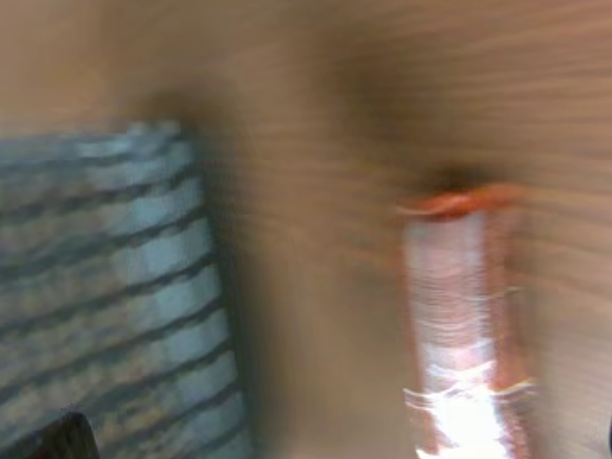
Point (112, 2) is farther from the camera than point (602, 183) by 33.8 centimeters.
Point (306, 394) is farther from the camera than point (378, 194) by 12.3 centimeters.
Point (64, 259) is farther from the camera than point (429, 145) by 12.3 centimeters.
